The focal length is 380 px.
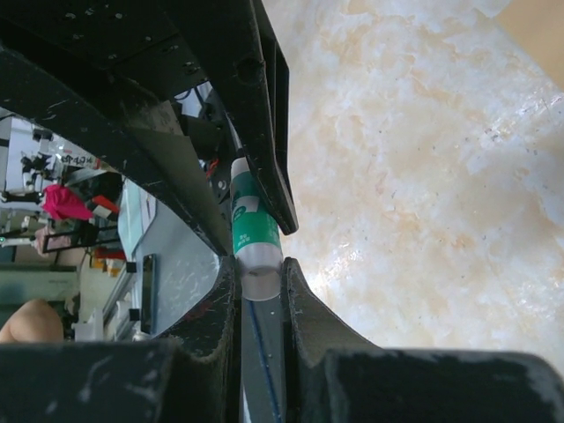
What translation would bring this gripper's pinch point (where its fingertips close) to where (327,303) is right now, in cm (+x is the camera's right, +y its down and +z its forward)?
(5.0, 6.8, 22.2)

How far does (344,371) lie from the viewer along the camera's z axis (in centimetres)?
3.2

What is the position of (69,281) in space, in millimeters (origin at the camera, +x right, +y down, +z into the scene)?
(-2620, 862, 4620)

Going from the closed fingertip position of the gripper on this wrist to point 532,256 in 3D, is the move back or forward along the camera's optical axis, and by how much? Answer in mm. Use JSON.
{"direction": "forward", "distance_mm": 80}

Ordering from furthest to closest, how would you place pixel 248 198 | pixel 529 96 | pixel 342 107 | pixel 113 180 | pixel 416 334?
pixel 113 180, pixel 342 107, pixel 416 334, pixel 529 96, pixel 248 198

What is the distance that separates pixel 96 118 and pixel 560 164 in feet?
0.799

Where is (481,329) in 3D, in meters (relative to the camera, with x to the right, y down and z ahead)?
(0.131, 0.077, 0.249)

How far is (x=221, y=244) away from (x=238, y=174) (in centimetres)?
3.5

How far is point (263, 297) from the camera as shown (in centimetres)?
13.5

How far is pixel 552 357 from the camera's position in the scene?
0.215 meters

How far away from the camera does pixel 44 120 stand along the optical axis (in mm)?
112

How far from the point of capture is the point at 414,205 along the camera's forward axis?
0.301 meters

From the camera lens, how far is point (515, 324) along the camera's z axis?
233 mm

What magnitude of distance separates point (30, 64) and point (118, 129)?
0.031 metres

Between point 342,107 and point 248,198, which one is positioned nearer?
point 248,198

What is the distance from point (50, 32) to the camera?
0.327 feet

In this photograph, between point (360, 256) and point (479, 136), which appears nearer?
point (479, 136)

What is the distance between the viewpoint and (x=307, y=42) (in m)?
0.440

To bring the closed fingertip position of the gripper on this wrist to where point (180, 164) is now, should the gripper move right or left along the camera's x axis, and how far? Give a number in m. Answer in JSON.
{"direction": "left", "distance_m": 0.035}

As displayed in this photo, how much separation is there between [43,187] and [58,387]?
11.061ft

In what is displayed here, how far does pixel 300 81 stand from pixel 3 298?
5114 mm

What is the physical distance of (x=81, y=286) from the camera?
188.97 inches

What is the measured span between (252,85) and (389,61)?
259mm

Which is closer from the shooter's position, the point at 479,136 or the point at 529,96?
the point at 529,96

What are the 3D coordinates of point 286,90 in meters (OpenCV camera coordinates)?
(0.002, -0.054, 0.171)

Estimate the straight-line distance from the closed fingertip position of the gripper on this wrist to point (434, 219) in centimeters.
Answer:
18.3

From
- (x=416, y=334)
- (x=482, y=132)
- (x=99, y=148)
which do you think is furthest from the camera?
(x=416, y=334)
